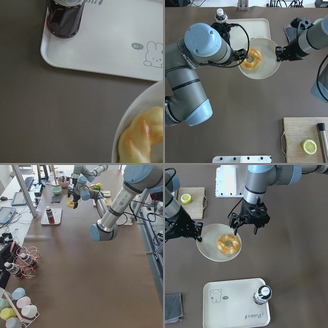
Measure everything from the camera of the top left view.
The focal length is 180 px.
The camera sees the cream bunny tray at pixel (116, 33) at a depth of 40 centimeters.
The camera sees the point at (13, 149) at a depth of 31 centimeters.
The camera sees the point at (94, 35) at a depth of 39 centimeters.
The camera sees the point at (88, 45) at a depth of 38 centimeters.
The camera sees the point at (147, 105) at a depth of 19 centimeters.
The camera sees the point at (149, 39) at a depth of 41 centimeters.
